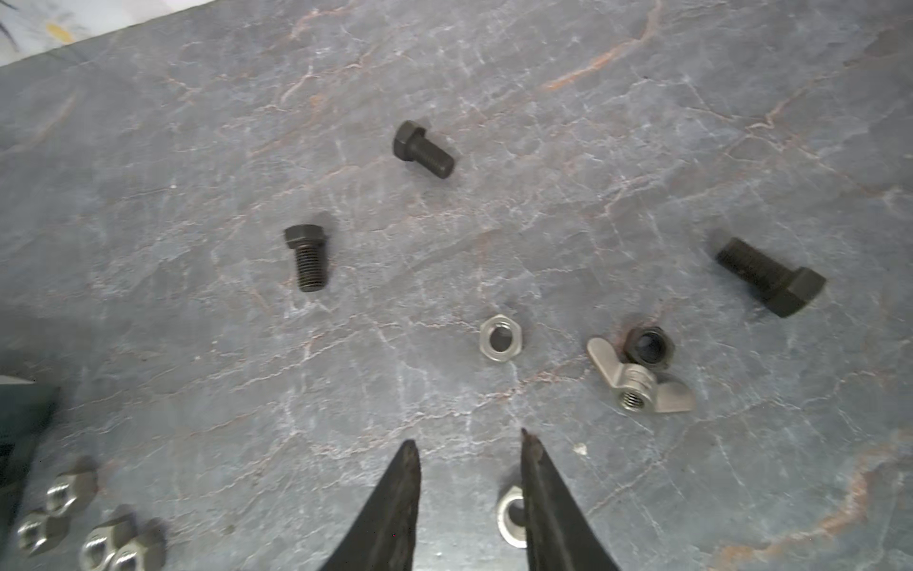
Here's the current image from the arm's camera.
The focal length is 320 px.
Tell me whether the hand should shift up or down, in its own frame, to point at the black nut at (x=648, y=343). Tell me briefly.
Shift down.
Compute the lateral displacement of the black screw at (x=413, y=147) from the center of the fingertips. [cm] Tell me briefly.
Estimate: 3 cm left.
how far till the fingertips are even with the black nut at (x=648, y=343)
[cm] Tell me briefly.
That'd be 8 cm.
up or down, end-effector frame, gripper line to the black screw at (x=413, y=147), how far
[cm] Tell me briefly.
6 cm up.
